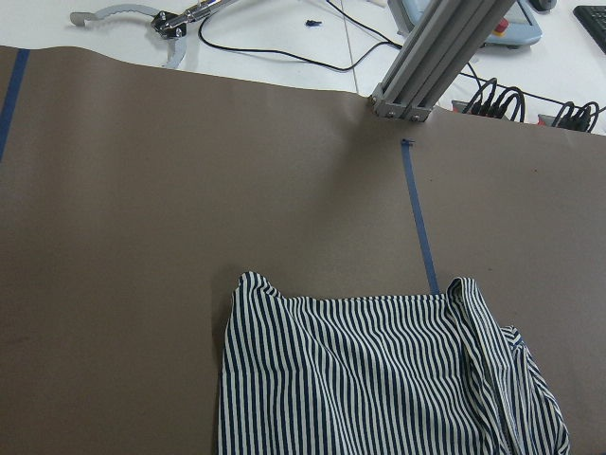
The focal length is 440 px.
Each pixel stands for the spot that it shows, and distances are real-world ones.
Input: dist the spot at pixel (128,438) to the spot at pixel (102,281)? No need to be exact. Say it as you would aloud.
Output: one hundred nineteen millimetres
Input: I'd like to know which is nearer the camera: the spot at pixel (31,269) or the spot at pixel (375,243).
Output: the spot at pixel (31,269)
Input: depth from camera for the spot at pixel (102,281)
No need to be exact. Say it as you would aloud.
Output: three hundred fifty millimetres
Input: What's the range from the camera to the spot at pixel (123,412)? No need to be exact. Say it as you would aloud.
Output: three hundred fourteen millimetres
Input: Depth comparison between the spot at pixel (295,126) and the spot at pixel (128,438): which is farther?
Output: the spot at pixel (295,126)
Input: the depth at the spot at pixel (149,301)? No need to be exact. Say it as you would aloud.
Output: three hundred fifty-four millimetres
